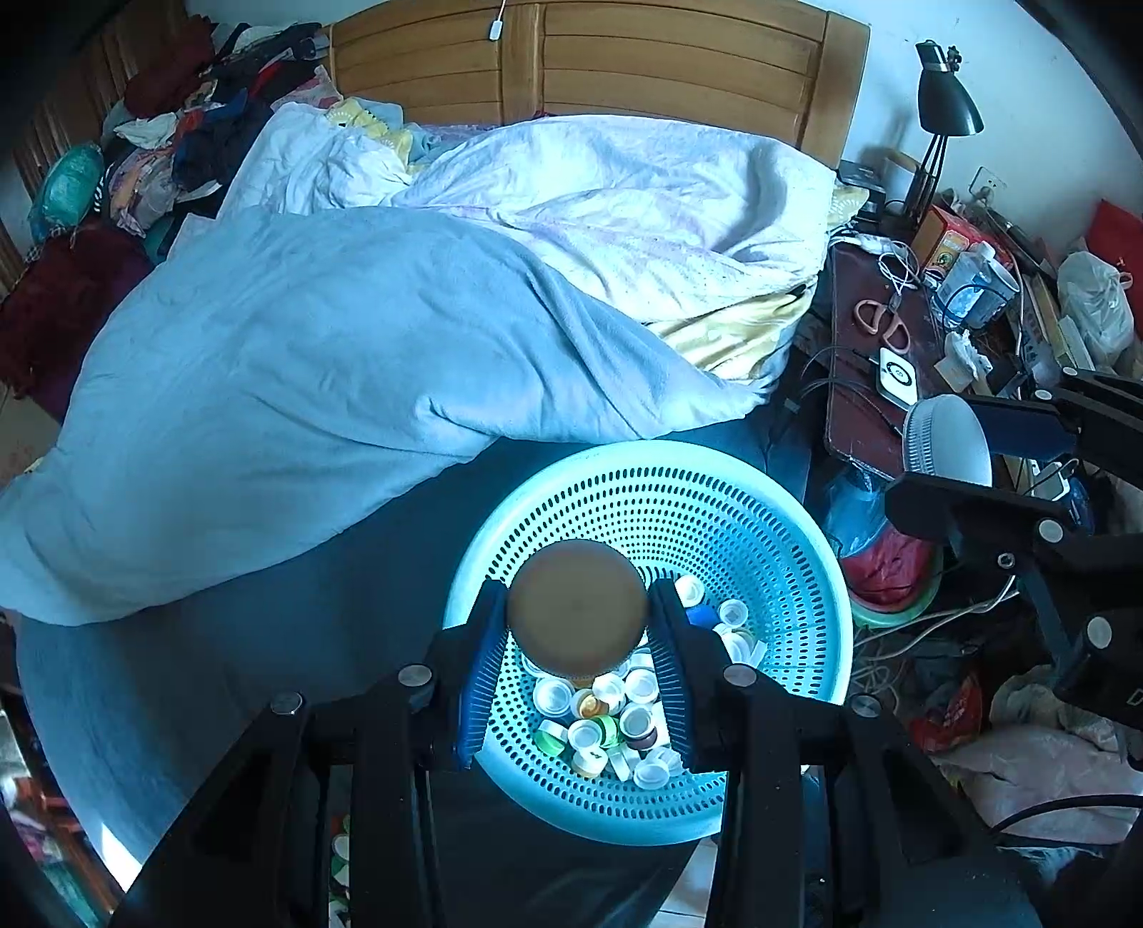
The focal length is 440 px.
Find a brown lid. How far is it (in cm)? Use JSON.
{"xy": [577, 597], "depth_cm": 10.6}
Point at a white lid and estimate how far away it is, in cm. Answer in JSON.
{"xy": [649, 774], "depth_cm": 33.3}
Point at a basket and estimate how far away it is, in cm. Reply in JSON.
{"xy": [680, 507], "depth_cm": 44.3}
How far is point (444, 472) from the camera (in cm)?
49.7
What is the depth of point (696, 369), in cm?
48.7
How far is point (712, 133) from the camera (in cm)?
53.0
